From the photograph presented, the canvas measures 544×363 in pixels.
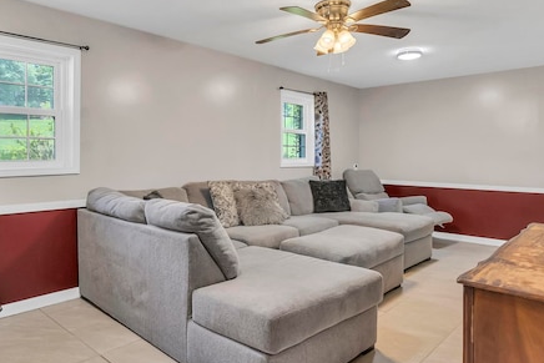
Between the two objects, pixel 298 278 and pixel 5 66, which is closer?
pixel 298 278

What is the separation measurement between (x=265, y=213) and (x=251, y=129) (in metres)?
1.28

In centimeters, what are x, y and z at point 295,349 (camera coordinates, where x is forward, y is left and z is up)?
(194, -10, -81)

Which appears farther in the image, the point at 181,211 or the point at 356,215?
the point at 356,215

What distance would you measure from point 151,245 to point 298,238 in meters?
1.50

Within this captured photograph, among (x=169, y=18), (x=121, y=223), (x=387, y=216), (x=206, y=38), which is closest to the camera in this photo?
(x=121, y=223)

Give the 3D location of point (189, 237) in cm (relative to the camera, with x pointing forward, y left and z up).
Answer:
(211, 46, -31)

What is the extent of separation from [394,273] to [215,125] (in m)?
2.37

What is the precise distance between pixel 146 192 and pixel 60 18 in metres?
1.65

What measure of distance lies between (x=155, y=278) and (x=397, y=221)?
2848 mm

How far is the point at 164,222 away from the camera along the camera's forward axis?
228 cm

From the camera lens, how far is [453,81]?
5775mm

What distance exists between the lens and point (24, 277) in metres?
2.89

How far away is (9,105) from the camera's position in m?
2.86

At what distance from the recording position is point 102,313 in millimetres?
2917

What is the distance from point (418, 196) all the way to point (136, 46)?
4487 millimetres

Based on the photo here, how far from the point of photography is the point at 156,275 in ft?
7.55

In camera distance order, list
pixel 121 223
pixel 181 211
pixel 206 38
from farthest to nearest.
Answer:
pixel 206 38, pixel 121 223, pixel 181 211

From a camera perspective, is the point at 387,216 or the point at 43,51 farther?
the point at 387,216

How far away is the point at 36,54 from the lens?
9.56 ft

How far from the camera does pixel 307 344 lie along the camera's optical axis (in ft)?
6.62

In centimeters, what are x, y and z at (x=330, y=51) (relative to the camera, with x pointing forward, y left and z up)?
(293, -44, 100)
